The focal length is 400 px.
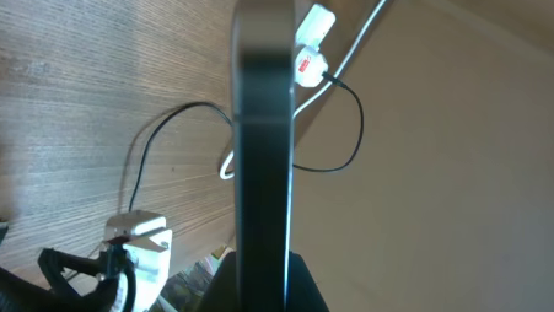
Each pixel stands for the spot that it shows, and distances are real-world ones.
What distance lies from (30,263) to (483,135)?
842mm

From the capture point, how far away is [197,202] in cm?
64.4

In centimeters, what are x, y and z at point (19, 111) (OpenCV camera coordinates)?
(-16.8, -2.9, 25.1)

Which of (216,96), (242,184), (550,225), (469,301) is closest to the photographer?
(242,184)

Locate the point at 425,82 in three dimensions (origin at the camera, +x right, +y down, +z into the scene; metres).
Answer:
(0.328, -0.163, 0.882)

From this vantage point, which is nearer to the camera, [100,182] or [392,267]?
[100,182]

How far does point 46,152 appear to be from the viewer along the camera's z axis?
0.296 m

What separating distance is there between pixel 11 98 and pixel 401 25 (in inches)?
32.57

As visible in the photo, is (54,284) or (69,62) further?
(54,284)

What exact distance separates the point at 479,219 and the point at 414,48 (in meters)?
0.397

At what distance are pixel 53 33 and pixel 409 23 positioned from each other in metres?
0.809

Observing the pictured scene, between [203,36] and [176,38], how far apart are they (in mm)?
38

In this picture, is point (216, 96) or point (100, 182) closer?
point (100, 182)

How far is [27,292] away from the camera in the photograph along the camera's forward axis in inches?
10.31

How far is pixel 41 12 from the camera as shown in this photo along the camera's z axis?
0.221 metres

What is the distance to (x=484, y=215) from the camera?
870 mm

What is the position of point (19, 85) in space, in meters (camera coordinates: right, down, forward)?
(-0.161, -0.044, 0.239)

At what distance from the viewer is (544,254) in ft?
2.765

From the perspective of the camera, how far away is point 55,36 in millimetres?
238

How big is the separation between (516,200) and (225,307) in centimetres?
93.5

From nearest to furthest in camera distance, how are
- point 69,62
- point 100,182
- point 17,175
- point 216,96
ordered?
1. point 69,62
2. point 17,175
3. point 100,182
4. point 216,96

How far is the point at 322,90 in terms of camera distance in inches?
31.99

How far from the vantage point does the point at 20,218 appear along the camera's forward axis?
1.044ft
